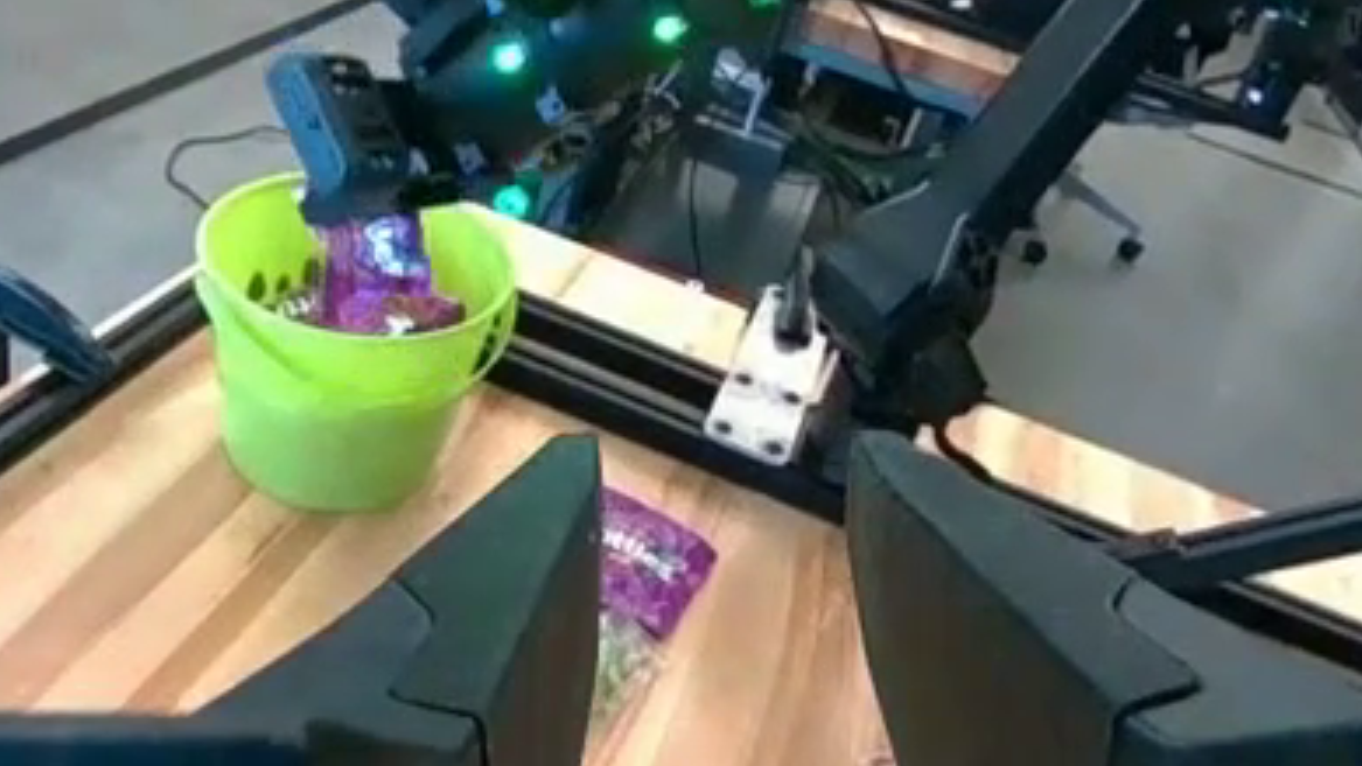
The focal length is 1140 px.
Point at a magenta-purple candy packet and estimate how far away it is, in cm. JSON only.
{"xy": [663, 557], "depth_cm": 56.7}
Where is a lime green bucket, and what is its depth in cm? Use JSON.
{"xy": [341, 400], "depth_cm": 49.4}
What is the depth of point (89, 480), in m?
0.523
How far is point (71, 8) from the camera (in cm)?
311.4
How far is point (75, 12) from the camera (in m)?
3.098
